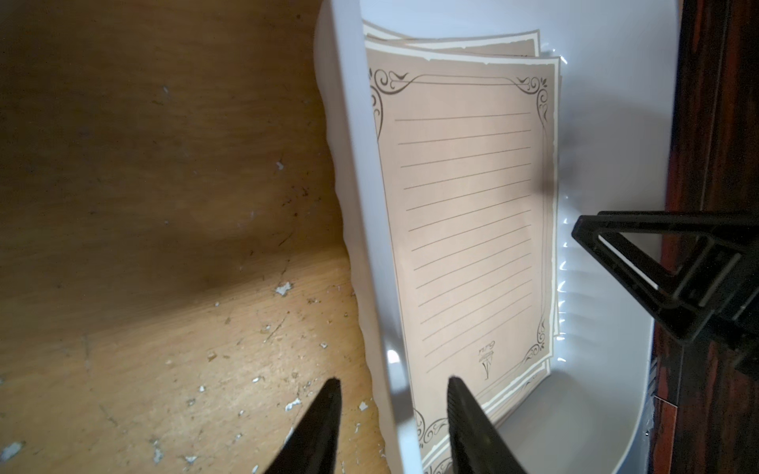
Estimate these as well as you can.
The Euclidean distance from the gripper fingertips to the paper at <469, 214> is 12 centimetres.
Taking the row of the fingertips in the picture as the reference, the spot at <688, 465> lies below it.
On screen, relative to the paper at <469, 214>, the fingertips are lower.
